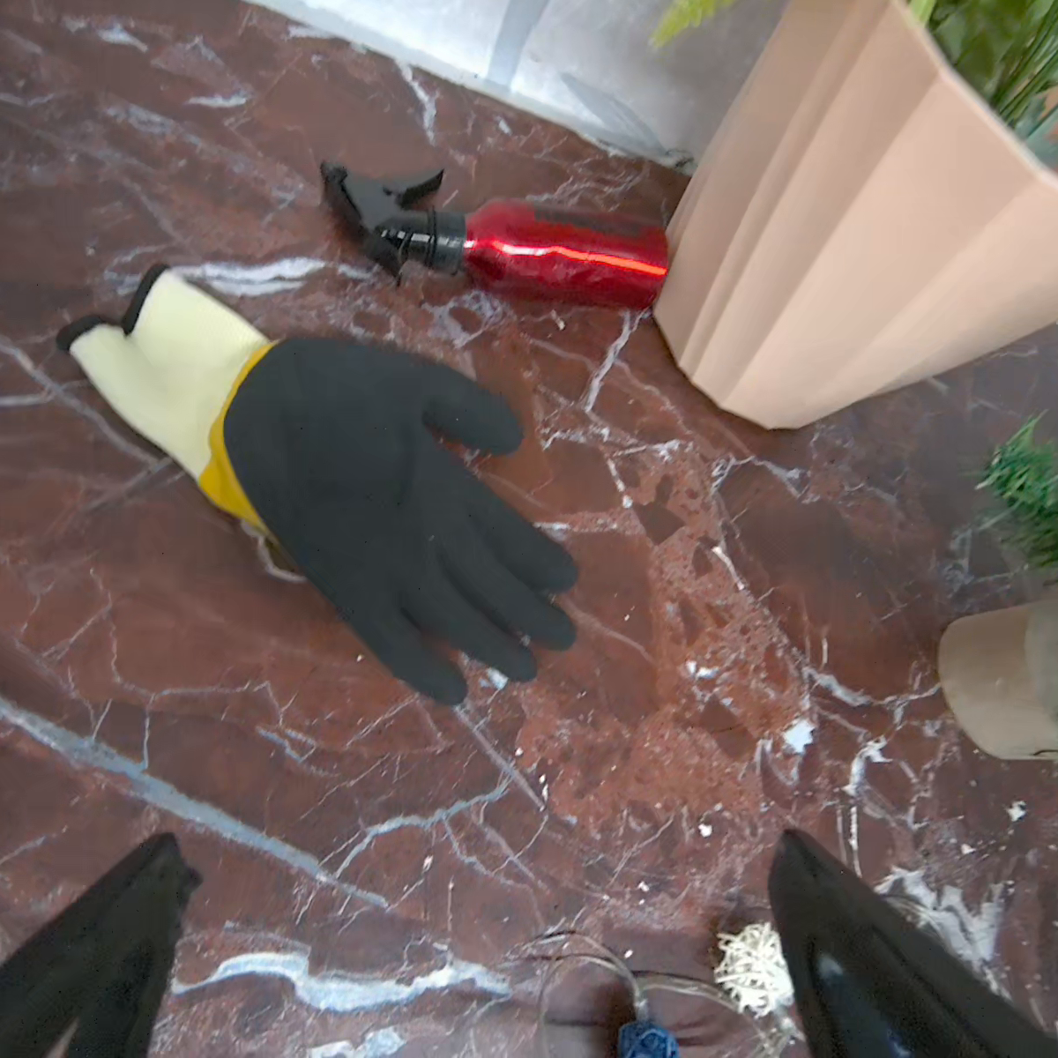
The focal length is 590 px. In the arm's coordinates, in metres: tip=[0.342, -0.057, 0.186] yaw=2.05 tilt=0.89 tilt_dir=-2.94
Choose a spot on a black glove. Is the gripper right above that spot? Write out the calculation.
Black glove: pixel (394, 515)
Going straight down, the gripper lands at: (344, 810)
Error right in the picture ≈ 0.009 m
Error up in the picture ≈ 0.110 m
Picture right, in the arm's axes = (cos(yaw), sin(yaw)) = (cos(2.05), sin(2.05)) = (-0.461, 0.887)
Picture up, in the arm's axes = (-sin(yaw), cos(yaw)) = (-0.887, -0.461)
Move = error right · picture right + error up · picture up = 0.009 · (-0.461, 0.887) + 0.110 · (-0.887, -0.461) = (-0.102, -0.043) m
New position = tip + move = (0.342, -0.057) + (-0.102, -0.043) = (0.240, -0.100) m
Distance to move = √((-0.102)² + (-0.043)²) = 0.111 m
Lined up (within 0.02 m)? 0.111 ≥ 0.02, so no
